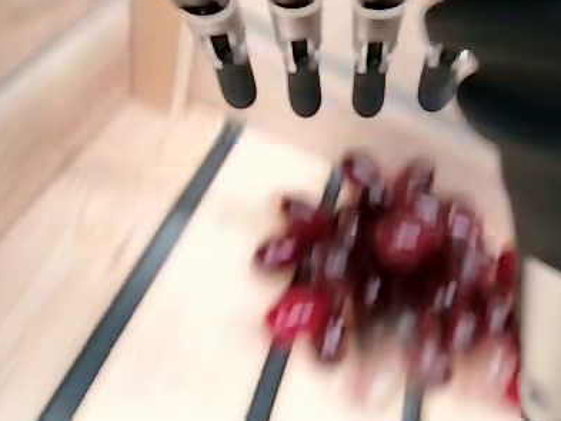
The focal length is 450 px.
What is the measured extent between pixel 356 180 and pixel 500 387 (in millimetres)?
136

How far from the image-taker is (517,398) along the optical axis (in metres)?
0.213

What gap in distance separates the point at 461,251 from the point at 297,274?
0.083 meters

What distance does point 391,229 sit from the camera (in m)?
0.209

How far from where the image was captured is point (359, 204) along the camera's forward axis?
0.238 meters

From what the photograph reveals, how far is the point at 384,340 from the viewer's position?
20.6 cm

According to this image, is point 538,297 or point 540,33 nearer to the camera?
point 540,33

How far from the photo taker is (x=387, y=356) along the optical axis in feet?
0.675

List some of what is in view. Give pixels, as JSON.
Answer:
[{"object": "grapes", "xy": [396, 269]}]

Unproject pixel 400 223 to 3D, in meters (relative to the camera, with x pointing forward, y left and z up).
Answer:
(0.209, -0.058, -0.006)

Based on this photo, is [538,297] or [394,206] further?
[394,206]

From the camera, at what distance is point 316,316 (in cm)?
21.0

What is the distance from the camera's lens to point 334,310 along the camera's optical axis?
0.210 m

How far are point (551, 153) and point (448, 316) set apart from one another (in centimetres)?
16.4

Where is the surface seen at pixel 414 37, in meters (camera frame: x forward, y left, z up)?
(0.224, -0.068, 0.088)

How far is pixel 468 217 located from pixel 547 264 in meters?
0.170

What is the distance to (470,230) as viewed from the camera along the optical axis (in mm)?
217
